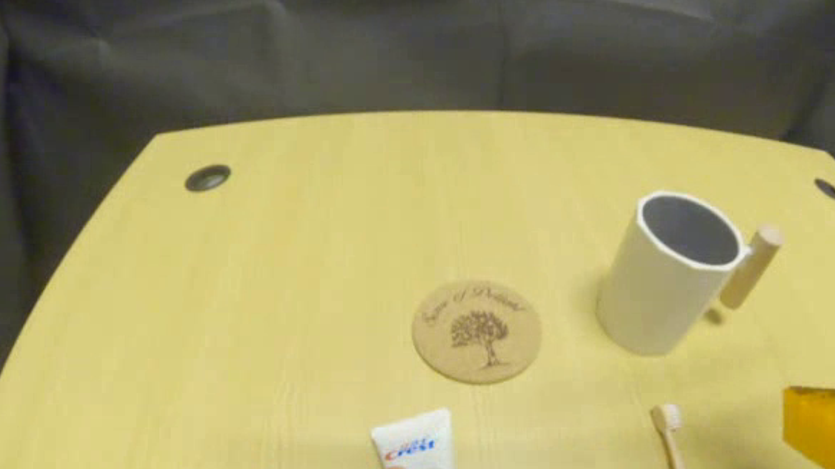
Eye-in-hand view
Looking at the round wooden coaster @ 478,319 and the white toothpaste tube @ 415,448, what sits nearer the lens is the white toothpaste tube.
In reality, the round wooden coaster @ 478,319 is 10.0 centimetres wide.
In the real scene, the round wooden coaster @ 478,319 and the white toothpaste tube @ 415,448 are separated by 13.8 centimetres, point to point.
